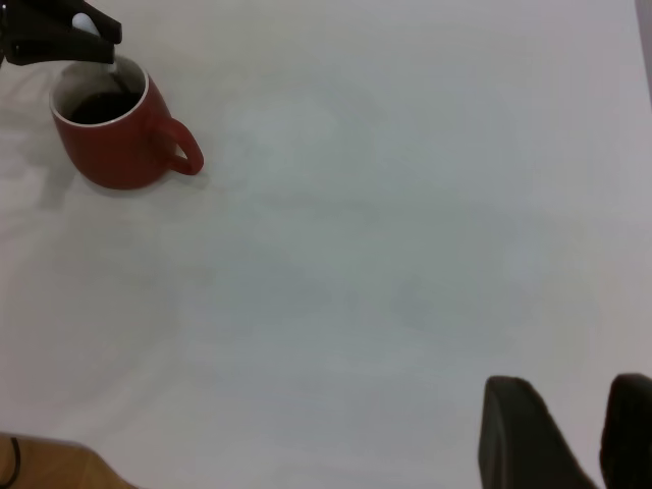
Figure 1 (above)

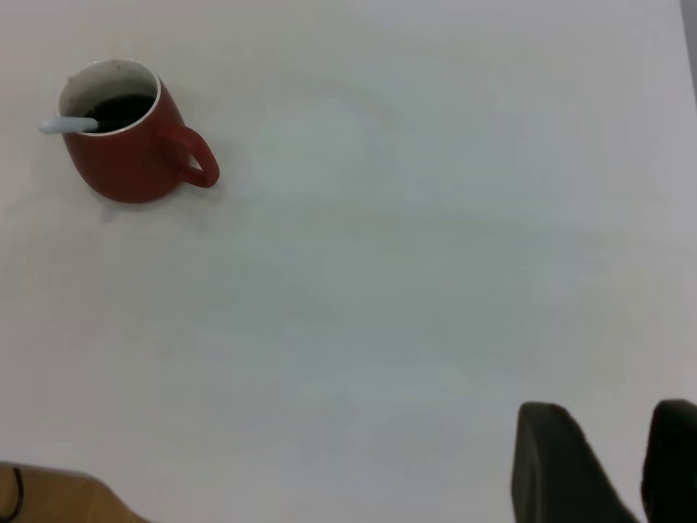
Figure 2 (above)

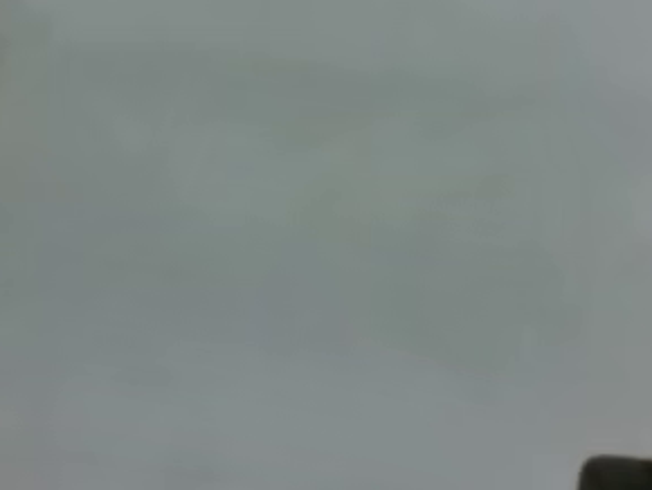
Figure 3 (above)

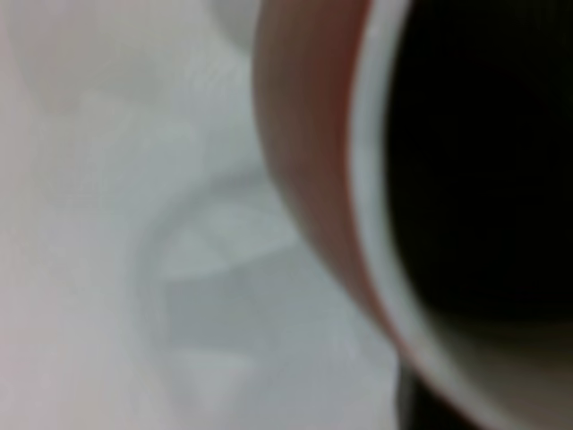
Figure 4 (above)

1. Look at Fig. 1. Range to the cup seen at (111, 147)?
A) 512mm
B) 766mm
A
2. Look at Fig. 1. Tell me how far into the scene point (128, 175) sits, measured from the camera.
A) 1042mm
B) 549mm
B
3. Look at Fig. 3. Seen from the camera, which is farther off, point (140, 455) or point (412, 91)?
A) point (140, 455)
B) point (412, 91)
B
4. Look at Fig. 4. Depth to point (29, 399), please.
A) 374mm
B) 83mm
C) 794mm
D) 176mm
D
